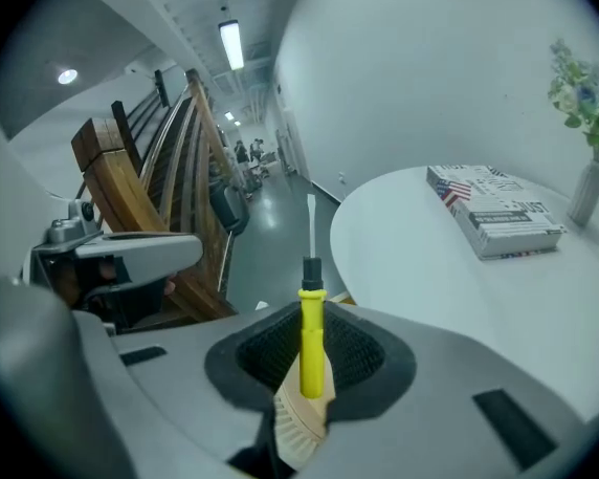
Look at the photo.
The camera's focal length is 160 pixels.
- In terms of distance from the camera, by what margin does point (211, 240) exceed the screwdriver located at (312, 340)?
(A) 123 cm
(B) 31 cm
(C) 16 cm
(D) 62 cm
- A
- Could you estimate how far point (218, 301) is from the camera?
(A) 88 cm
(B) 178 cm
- A
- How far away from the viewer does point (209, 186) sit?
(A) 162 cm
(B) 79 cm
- A
